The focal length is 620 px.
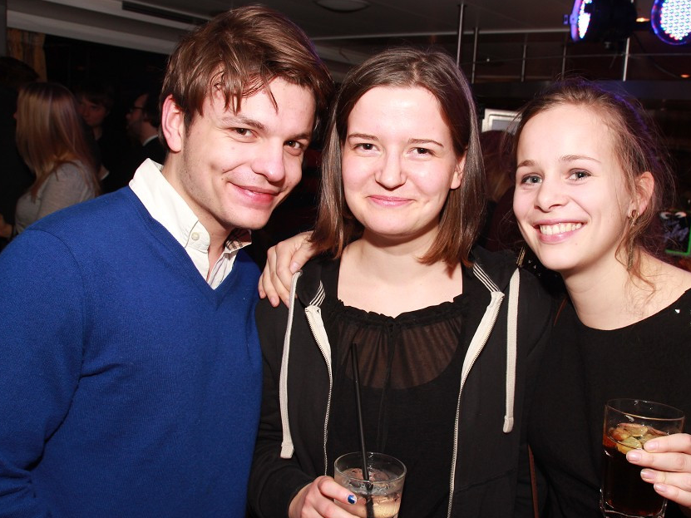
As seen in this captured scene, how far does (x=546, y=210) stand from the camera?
1443 millimetres

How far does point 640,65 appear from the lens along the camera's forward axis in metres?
8.35

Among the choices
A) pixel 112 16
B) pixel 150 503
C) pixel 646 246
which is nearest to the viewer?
pixel 150 503

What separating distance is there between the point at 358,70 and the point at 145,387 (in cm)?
93

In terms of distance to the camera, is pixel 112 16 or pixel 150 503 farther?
pixel 112 16

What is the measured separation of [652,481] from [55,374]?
1136mm

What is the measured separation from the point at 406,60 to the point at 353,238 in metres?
0.55

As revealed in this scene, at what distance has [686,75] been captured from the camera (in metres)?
7.36

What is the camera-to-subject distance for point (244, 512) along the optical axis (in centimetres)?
152

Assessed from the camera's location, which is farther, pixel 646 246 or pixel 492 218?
pixel 492 218

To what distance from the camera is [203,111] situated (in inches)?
57.3

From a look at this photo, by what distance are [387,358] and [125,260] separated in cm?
65

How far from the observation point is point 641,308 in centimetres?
145

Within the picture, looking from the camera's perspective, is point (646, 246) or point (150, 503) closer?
point (150, 503)

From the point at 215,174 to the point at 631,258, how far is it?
1.02 metres

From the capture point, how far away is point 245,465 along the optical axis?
1.50 metres

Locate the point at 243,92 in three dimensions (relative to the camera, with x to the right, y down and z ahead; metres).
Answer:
(-0.23, -0.37, 1.41)

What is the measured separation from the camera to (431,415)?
150cm

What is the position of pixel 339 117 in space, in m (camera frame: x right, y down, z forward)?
(-0.01, -0.38, 1.68)

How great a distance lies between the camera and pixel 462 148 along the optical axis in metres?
1.65

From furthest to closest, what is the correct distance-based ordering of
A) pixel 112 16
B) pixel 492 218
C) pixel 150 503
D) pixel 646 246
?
pixel 112 16
pixel 492 218
pixel 646 246
pixel 150 503

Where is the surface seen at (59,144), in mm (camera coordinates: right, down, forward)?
(-1585, -637, 3565)

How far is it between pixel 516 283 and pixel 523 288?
0.03 meters
